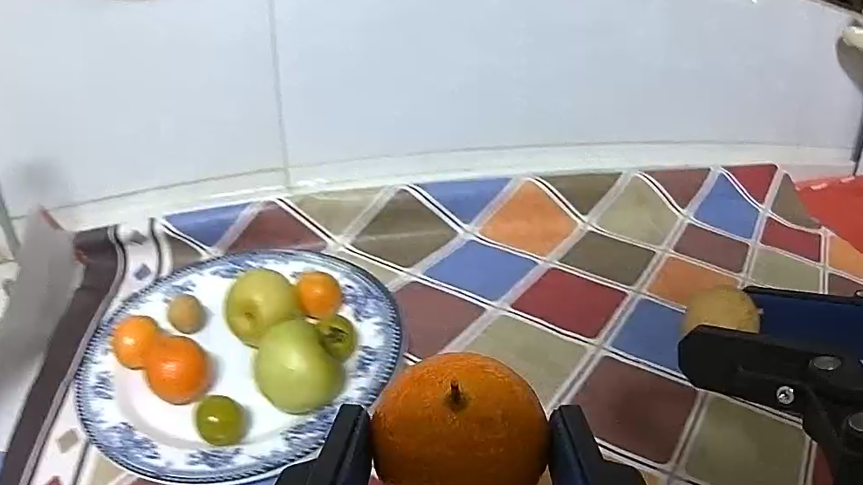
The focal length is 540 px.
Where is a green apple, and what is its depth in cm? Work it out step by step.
Location: (297, 376)
Edges: (268, 331), (320, 405)
Size in the image = √((320 - 268)² + (405 - 331)²) = 90 px
True size ≈ 4.8 cm
Depth = focal length · true size / size in the image = 540 · 4.8 / 90 = 28.8 cm
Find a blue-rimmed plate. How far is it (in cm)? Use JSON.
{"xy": [147, 435], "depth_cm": 25.4}
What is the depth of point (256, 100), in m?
0.40
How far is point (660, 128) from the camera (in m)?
0.51
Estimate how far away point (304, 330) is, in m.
0.28
